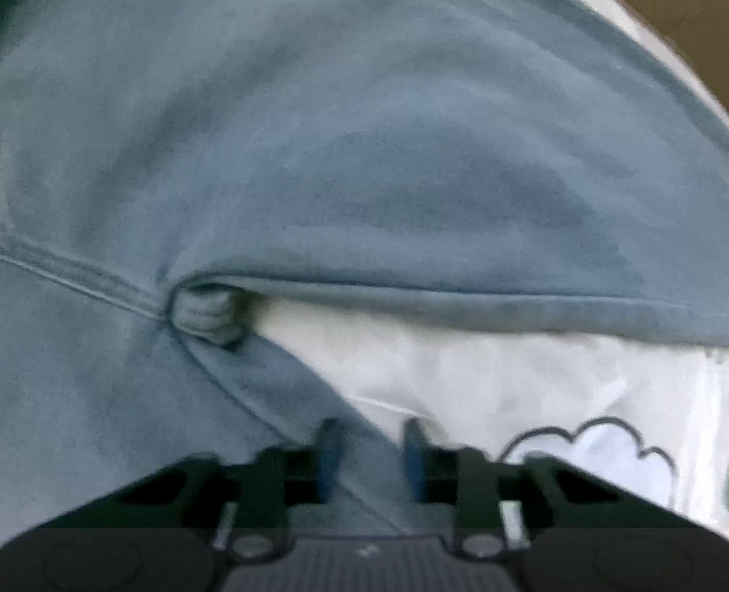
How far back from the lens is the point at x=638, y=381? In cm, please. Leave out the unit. 16.0
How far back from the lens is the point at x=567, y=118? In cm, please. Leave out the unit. 17.2
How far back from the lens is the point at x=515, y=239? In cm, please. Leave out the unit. 15.3
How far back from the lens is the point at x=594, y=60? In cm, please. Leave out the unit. 18.8
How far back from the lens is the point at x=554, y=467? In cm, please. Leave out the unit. 8.1
